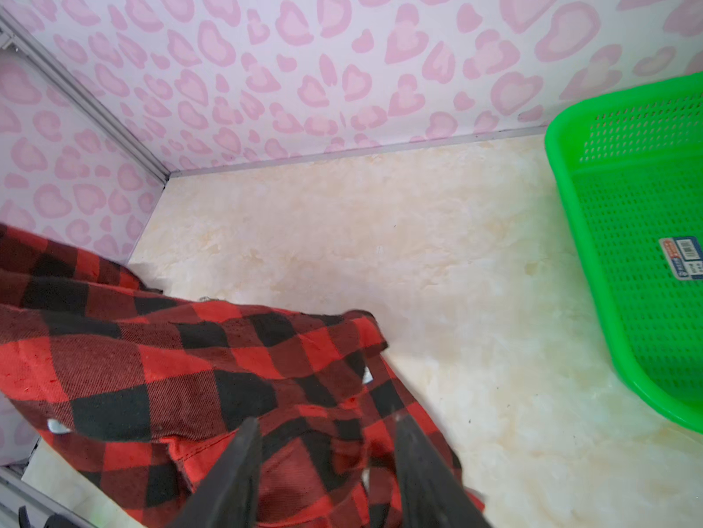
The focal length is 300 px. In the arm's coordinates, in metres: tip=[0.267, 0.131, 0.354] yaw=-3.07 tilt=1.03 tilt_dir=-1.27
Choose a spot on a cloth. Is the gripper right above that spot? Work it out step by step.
Cloth: at (146, 369)
Spot straight below the gripper: (417, 442)
Gap right in the picture ≈ -0.119 m
Gap up in the picture ≈ 0.034 m
Picture right, in the arm's axes = (cos(yaw), sin(yaw)) = (cos(-3.07), sin(-3.07)) = (-0.997, -0.072)
Picture up, in the arm's axes = (-sin(yaw), cos(yaw)) = (0.072, -0.997)
Move = gap right × picture right + gap up × picture up = -0.119 × (-0.997, -0.072) + 0.034 × (0.072, -0.997) = (0.121, -0.025) m
New position = tip + move = (0.267, 0.131) + (0.121, -0.025) = (0.388, 0.106) m
Length of the move = √(0.121² + (-0.025)²) = 0.124 m
Lined up (within 0.02 m)? 0.124 ≥ 0.02, so no
